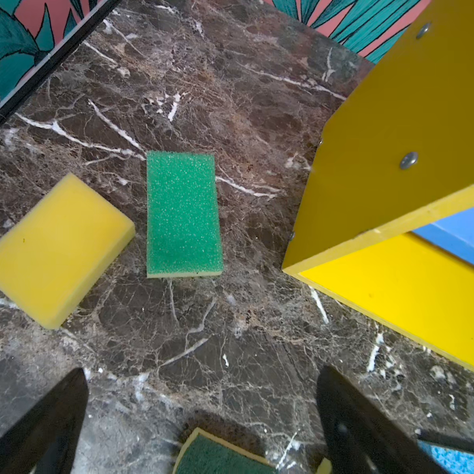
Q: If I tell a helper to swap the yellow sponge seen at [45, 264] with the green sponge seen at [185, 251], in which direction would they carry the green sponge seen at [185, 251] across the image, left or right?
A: left
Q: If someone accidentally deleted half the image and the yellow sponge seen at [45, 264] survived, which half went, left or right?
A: right
